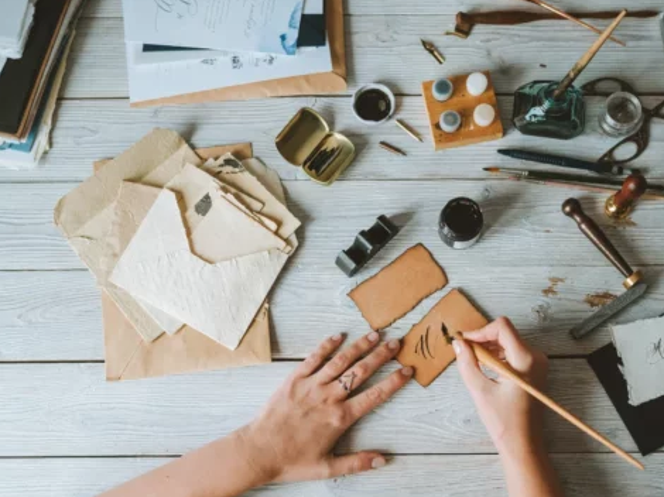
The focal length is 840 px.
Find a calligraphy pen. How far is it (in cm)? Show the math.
Location: (537, 396)
Edges: (441, 325), (644, 469)
Size in the image = √((644 − 441)² + (469 − 325)²) = 249 px
True size ≈ 20.7 cm
Depth = focal length × true size ÷ size in the image = 840 × 20.7 ÷ 249 = 69.8 cm
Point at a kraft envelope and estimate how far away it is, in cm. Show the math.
Location: (288, 84)
Edges: (133, 106), (344, 23)
Size in the image = √((344 − 133)² + (106 − 23)²) = 227 px
True size ≈ 21.0 cm
Depth = focal length × true size ÷ size in the image = 840 × 21.0 ÷ 227 = 77.7 cm
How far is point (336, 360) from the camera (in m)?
0.738
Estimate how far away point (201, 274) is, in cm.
74.6
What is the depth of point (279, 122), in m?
0.774
